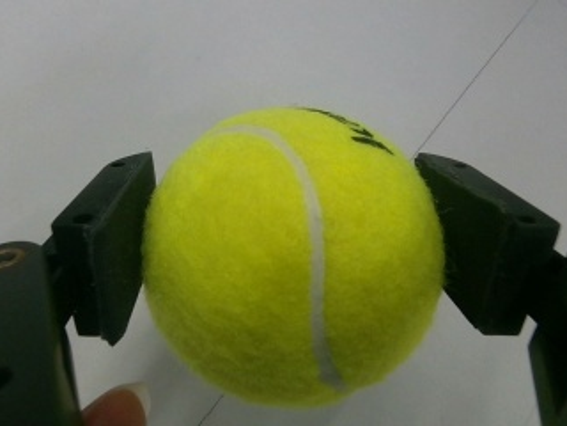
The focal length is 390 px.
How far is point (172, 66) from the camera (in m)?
0.164
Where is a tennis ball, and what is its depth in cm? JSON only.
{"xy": [293, 247], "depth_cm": 7.1}
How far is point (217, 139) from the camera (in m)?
0.086
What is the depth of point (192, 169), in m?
0.084
